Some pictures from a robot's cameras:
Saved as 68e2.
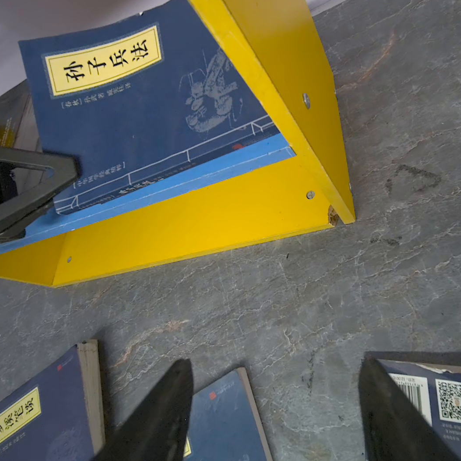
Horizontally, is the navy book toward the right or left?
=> Left.
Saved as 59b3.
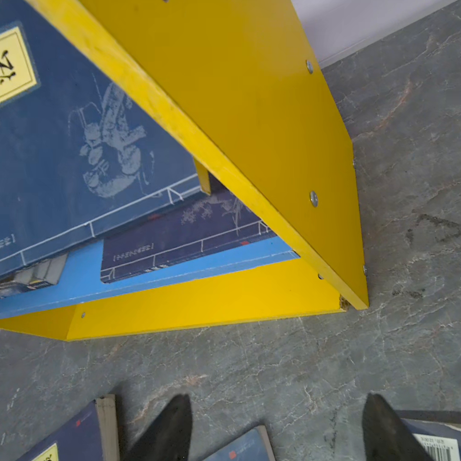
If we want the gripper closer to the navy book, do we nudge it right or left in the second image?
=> Left.
